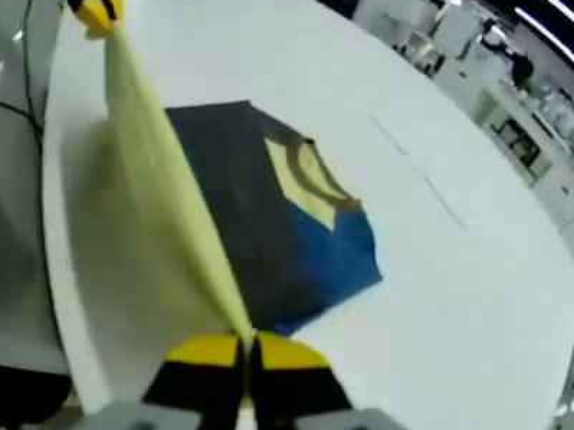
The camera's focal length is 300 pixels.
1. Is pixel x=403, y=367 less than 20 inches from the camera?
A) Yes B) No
A
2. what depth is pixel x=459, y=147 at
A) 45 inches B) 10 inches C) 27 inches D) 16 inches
C
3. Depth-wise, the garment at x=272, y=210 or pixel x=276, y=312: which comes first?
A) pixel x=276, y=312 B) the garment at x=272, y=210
A
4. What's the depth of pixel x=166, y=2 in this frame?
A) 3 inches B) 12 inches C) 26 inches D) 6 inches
C
